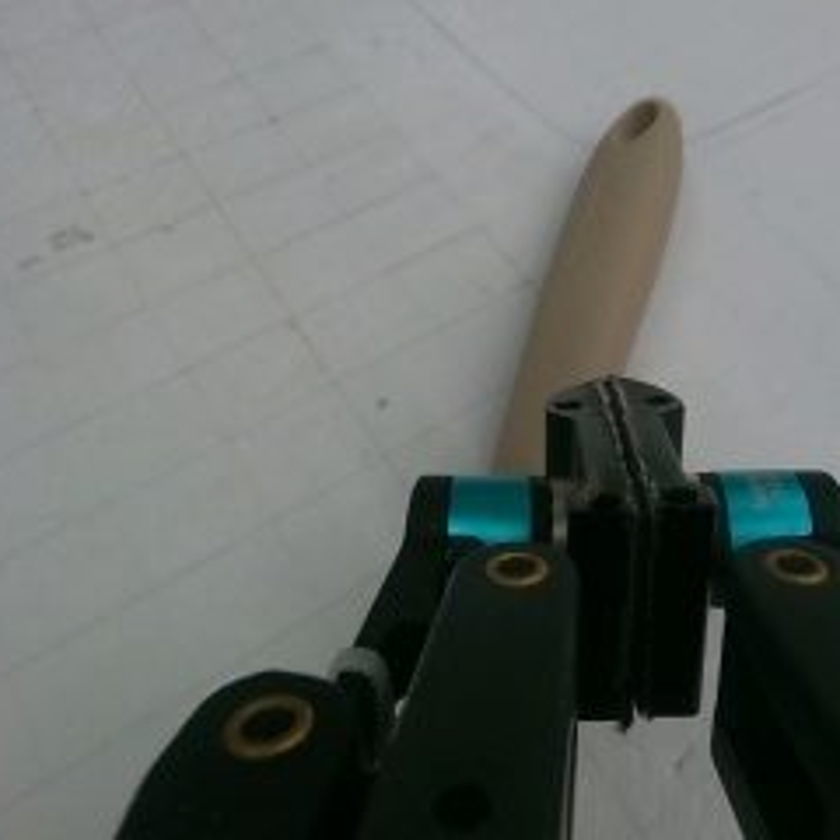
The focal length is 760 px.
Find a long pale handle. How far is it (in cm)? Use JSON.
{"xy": [617, 222], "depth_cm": 16.4}
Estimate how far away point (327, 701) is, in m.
0.06
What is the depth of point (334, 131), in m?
0.19
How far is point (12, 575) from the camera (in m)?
0.13
